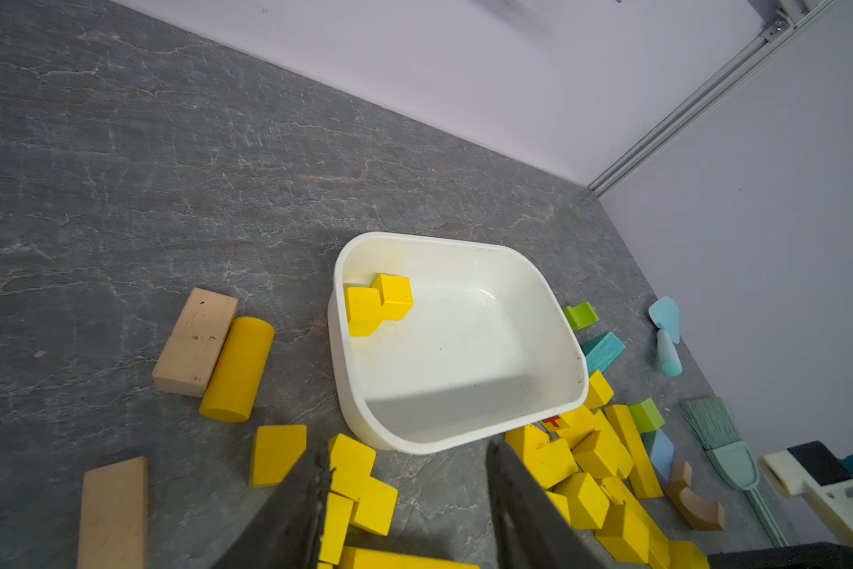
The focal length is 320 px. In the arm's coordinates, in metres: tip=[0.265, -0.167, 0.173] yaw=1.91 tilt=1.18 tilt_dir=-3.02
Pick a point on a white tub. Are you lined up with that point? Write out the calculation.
White tub: pixel (483, 340)
Spot straight below the gripper: (286, 507)
Error right in the image: about 0.181 m
Error up in the image: about 0.150 m
Image right, in the arm's axes = (cos(yaw), sin(yaw)) = (cos(1.91), sin(1.91)) = (-0.333, 0.943)
Image up, in the arm's axes = (-sin(yaw), cos(yaw)) = (-0.943, -0.333)
Move = error right * image right + error up * image up = 0.181 * (-0.333, 0.943) + 0.150 * (-0.943, -0.333) = (-0.202, 0.121) m
Goal = tip + move = (0.265, -0.167) + (-0.202, 0.121) = (0.063, -0.046) m
Length of the move = sqrt((-0.202)^2 + 0.121^2) = 0.235 m
Lined up (within 0.02 m)? 0.235 >= 0.02, so no
